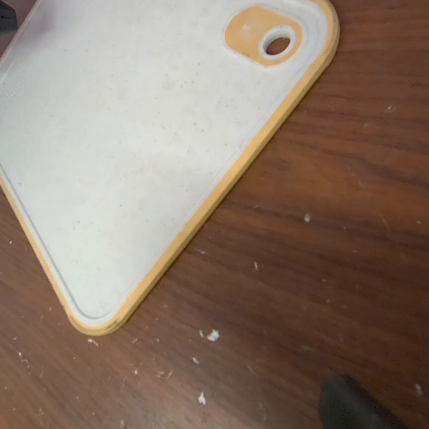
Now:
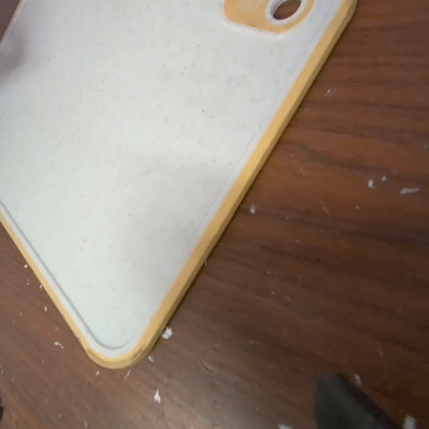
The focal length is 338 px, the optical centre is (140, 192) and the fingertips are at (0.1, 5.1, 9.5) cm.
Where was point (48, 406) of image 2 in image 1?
[80, 403]
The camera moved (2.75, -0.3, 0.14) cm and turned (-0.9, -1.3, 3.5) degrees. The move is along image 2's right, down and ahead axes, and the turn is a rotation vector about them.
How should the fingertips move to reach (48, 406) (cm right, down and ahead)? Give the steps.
Same point in image 1: (80, 403)
Lens distortion: small
Corrected for the turn = (80, 403) rotated by (0.9, 1.3, -3.5) degrees = (101, 398)
Disparity in x = 101 − 48 = 53 px
Pixels from centre = 101 − 140 = -39 px
Depth = (focal length × move right − pixels from centre × move ahead) / disparity = (338 × 2.75 − (-39) × 0.14) / 53 = (929.5 − (-5.46)) / 53 = 934.96 / 53 = 17.6 cm
Right of the camera ≈ -4.8 cm
Down from the camera ≈ 10.4 cm
Offset = (right, down, depth) − fingertips = (-4.8, 10.4, 17.6) − (0.1, 5.1, 9.5) = (-4.9, 5.3, 8.1) cm
Between the fingers? no
